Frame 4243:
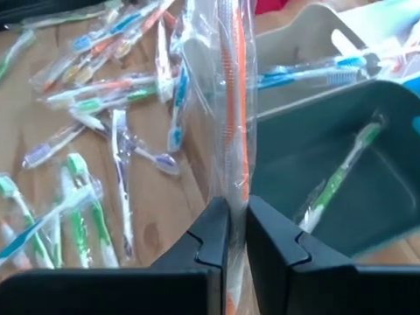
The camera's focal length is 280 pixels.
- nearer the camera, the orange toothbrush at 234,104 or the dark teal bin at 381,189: The orange toothbrush.
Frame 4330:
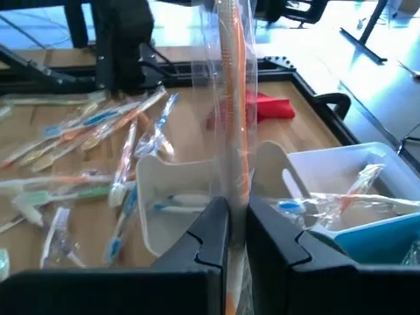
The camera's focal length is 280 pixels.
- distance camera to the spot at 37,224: 345 mm.
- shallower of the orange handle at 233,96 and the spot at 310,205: The orange handle at 233,96.
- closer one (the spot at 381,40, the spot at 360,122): The spot at 360,122.
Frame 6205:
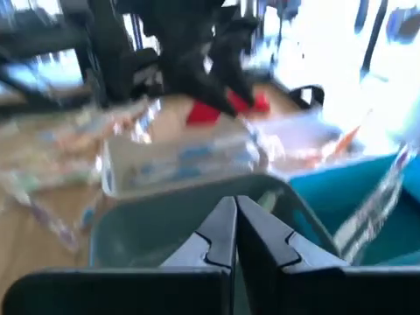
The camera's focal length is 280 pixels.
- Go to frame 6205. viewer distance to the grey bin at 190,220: 318 mm.
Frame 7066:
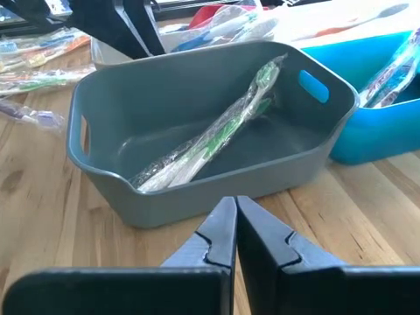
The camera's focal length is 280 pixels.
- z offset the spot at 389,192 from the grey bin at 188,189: 39 mm.
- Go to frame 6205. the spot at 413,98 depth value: 2443 mm.
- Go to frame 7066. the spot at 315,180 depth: 246 mm.
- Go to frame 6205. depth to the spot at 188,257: 61 mm.
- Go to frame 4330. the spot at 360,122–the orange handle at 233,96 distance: 2216 mm.
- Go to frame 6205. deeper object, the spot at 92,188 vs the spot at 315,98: The spot at 315,98.
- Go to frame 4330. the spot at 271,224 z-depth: 78 mm.
